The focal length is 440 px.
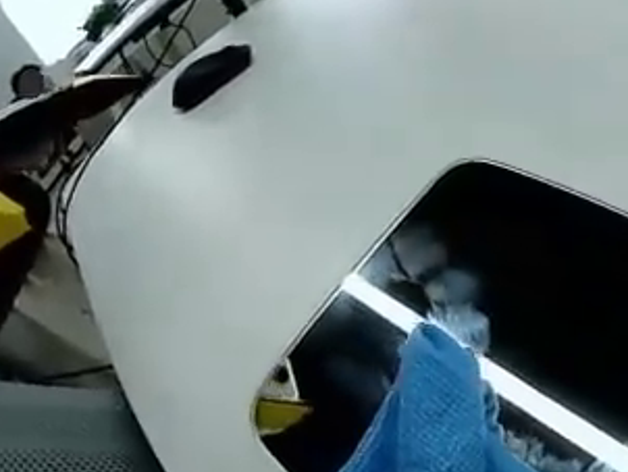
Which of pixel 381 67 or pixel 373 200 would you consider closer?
pixel 373 200

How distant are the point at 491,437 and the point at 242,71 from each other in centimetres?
45.4

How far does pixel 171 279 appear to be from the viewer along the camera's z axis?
274 mm

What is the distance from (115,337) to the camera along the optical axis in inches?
10.94

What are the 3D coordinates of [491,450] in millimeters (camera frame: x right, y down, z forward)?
(42, 52, 91)

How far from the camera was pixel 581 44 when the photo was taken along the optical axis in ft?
0.77

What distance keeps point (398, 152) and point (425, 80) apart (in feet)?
0.25

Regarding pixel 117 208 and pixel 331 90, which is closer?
pixel 331 90

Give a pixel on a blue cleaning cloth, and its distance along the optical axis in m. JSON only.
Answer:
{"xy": [439, 452], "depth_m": 0.090}

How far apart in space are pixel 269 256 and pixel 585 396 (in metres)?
0.17

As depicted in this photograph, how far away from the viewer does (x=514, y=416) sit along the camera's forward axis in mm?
120

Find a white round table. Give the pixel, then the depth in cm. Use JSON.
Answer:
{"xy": [618, 55], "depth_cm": 21.5}

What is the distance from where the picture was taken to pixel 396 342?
0.16 m

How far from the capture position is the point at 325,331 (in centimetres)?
18.1

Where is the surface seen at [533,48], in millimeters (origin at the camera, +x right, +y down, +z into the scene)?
(136, -135, 252)

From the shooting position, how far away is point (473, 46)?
281 millimetres

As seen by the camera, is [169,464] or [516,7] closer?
[169,464]

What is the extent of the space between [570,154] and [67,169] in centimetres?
379.9

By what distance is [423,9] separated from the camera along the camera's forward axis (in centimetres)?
36.4
